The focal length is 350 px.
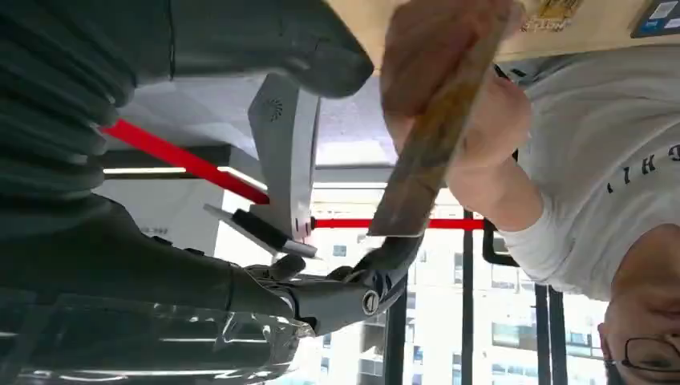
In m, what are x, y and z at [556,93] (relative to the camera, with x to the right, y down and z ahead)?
(0.435, -0.204, 0.692)

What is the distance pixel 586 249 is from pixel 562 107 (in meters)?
0.28

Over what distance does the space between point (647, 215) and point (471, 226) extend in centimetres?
75.5

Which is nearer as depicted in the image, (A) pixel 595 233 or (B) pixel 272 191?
(A) pixel 595 233

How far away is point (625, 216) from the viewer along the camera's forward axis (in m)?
0.57

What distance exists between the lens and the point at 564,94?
679 millimetres

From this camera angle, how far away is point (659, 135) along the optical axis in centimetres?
58.7

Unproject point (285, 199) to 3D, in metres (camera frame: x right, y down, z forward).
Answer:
(-0.190, 0.015, 1.192)

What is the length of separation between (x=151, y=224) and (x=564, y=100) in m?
2.80

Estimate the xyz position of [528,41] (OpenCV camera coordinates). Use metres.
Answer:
(0.263, -0.216, 0.483)

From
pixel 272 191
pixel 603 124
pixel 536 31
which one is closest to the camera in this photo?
pixel 536 31

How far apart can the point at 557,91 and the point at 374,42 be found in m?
0.42

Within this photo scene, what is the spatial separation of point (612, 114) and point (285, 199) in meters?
0.90

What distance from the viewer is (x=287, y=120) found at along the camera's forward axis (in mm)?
1317

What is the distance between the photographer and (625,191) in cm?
58.2

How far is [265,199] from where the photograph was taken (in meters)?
1.19

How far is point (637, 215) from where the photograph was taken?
22.24 inches

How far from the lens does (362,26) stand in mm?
484

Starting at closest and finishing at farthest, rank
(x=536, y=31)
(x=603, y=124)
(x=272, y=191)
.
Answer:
(x=536, y=31)
(x=603, y=124)
(x=272, y=191)

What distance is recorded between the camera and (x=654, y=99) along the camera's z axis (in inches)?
23.90

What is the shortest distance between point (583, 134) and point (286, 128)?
3.080 ft

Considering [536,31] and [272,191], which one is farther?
[272,191]
